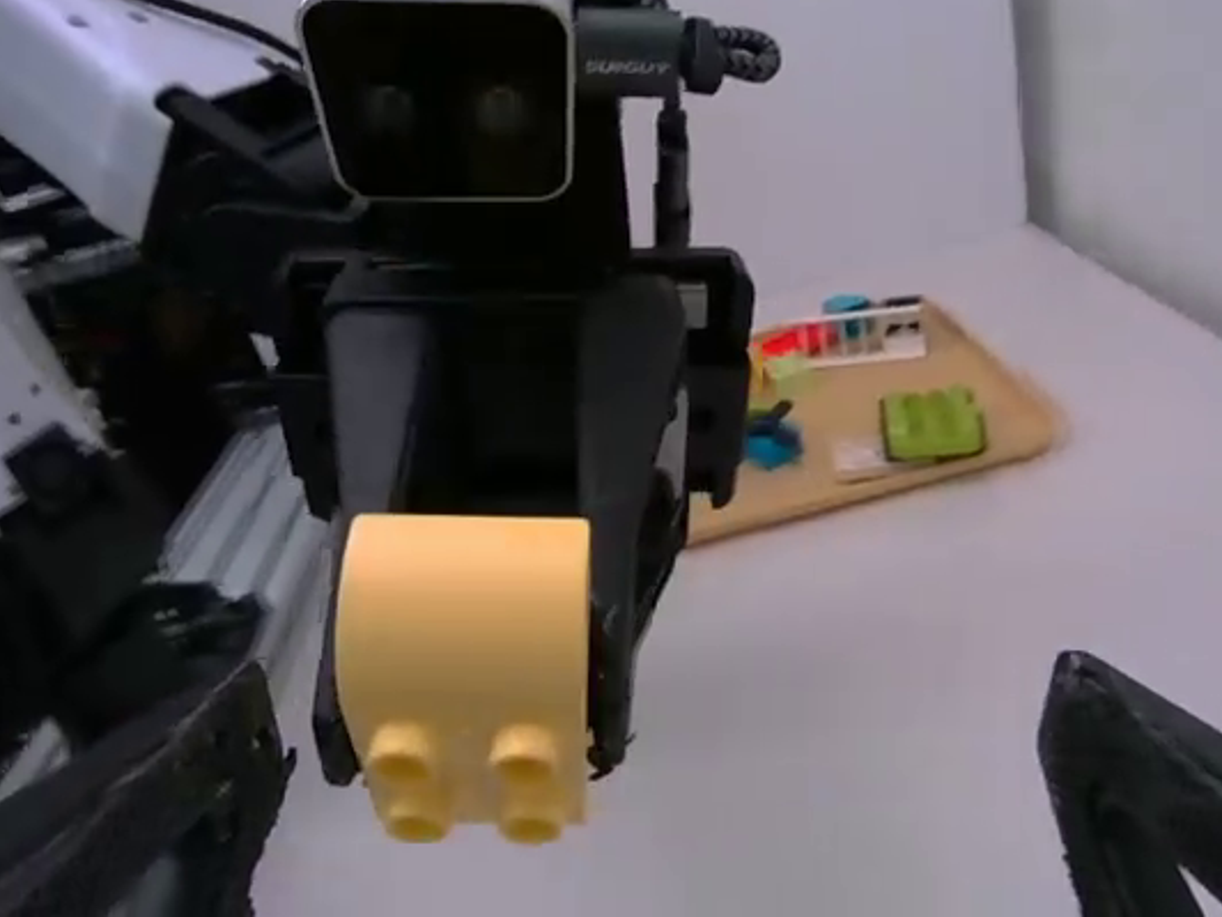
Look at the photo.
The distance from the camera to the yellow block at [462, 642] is 11 cm.
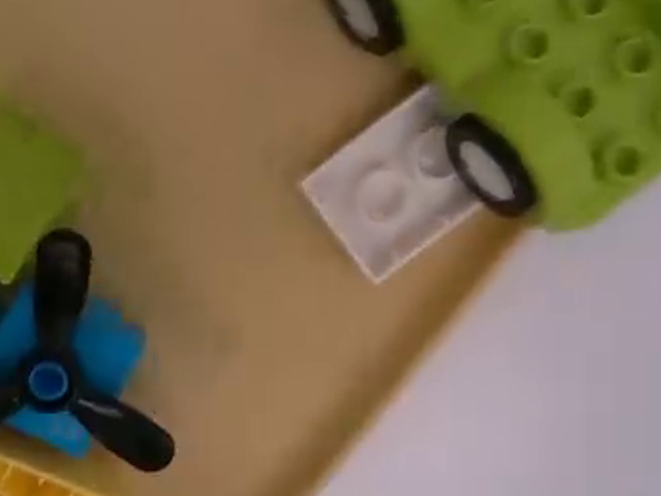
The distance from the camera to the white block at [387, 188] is 19 cm.
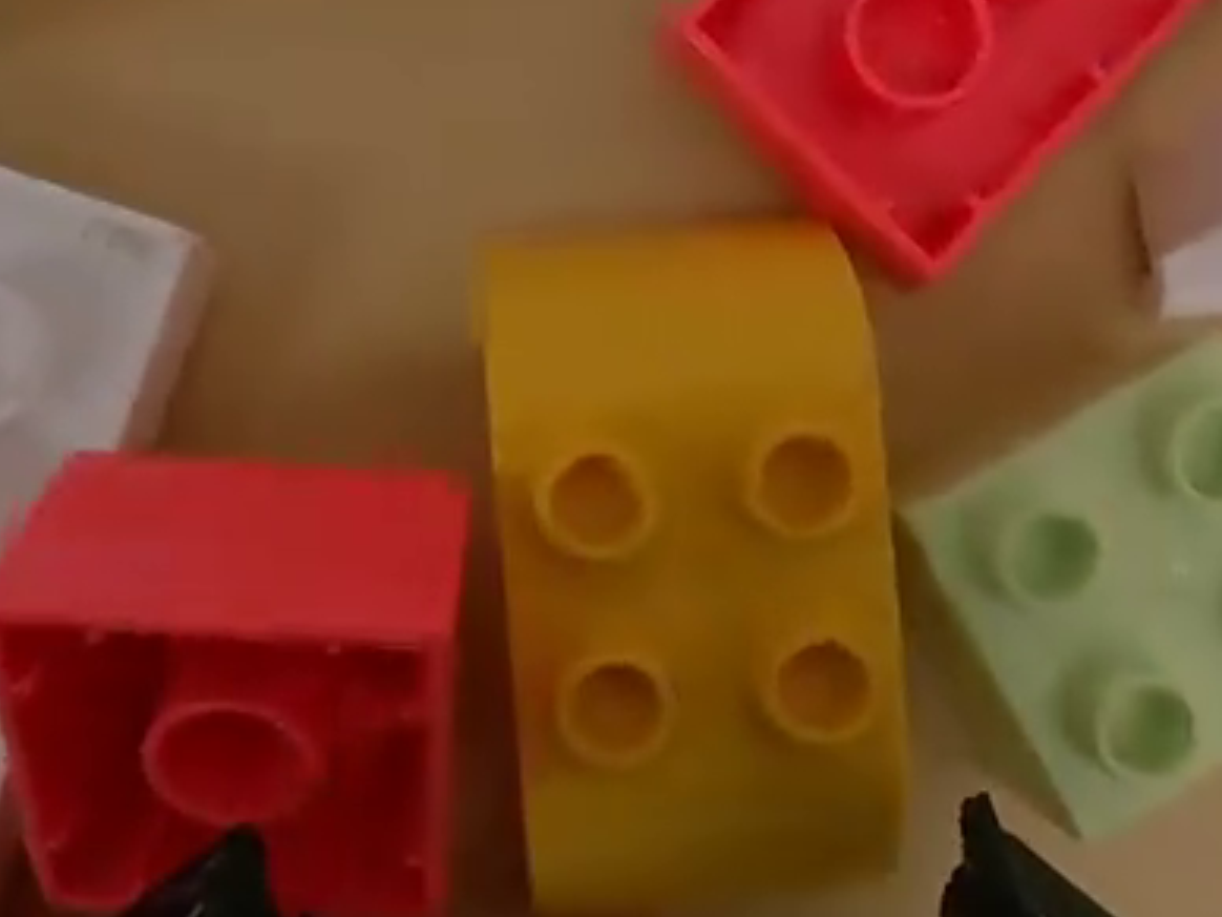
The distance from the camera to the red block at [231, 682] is 9 cm.
